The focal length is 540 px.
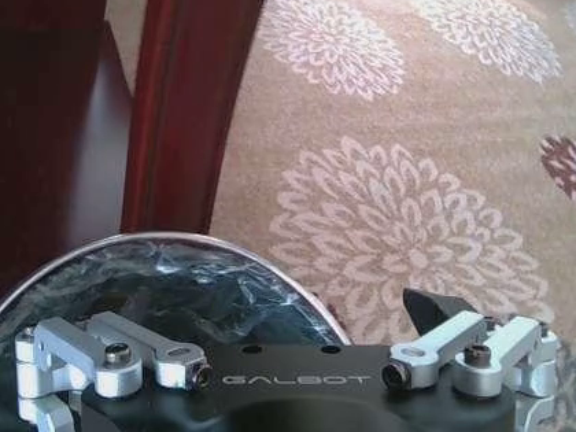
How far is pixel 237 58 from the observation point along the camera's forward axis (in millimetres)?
357

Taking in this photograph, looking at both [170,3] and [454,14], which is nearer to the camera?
[170,3]

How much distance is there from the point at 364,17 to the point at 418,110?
281 millimetres

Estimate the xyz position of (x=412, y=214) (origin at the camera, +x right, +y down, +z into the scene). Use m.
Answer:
(0.185, -0.003, 0.820)

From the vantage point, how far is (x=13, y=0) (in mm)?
617

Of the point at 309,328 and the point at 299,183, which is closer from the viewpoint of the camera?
the point at 309,328

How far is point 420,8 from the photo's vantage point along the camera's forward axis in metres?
1.263

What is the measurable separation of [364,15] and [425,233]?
56.6cm

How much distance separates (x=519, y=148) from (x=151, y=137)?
2.831 feet

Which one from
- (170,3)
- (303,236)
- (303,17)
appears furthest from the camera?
(303,17)

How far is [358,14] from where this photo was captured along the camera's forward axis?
1.135 m

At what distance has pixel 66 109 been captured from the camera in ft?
2.012

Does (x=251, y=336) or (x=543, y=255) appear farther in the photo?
(x=543, y=255)

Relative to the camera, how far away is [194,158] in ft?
1.316

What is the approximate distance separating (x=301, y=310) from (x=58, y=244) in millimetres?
294

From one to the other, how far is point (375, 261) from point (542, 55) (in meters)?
0.928

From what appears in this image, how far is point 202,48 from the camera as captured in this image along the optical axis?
0.339 m

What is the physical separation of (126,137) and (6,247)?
20.1 cm

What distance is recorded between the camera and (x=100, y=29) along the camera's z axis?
2.331 ft

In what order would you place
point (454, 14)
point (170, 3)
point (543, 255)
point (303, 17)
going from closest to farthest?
point (170, 3), point (543, 255), point (303, 17), point (454, 14)

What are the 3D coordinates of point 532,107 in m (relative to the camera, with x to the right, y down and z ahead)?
(0.524, -0.234, 1.165)

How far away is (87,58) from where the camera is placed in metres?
0.677

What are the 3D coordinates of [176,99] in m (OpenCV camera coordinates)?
(-0.077, -0.080, 0.360)
